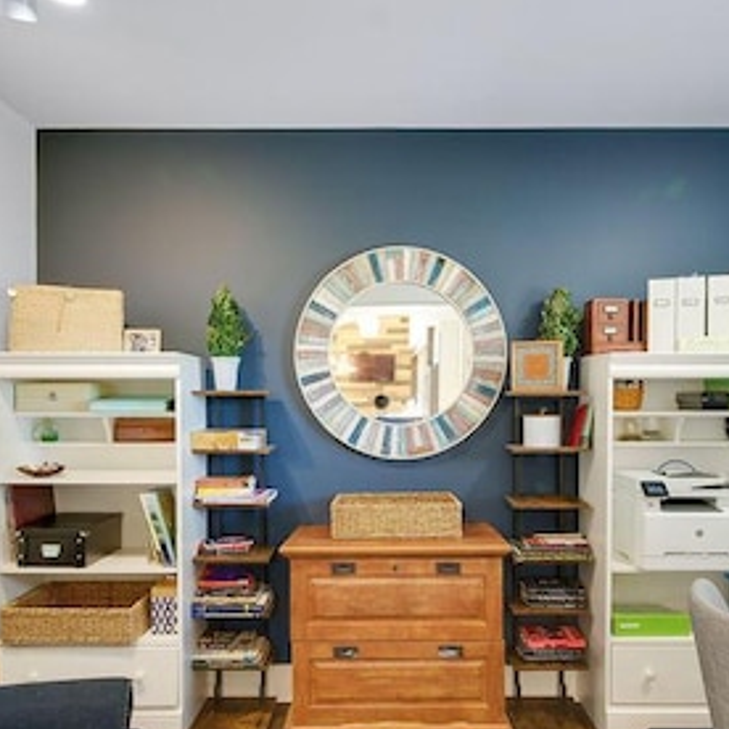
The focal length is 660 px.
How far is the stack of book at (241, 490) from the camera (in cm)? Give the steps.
Opposite edges: (194, 491), (277, 492)
Physical size ~ 33.2 cm
Size in pixels = sqrt((277 - 194)**2 + (492 - 491)**2) = 83 px
Depth = focal length * physical size / size in pixels = 660 * 33.2 / 83 = 264.0 cm
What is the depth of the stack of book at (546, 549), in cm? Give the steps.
Opposite edges: (511, 547), (590, 548)
Physical size ~ 31.8 cm
Size in pixels = sqrt((590 - 511)**2 + (548 - 547)**2) = 79 px
Depth = focal length * physical size / size in pixels = 660 * 31.8 / 79 = 265.7 cm
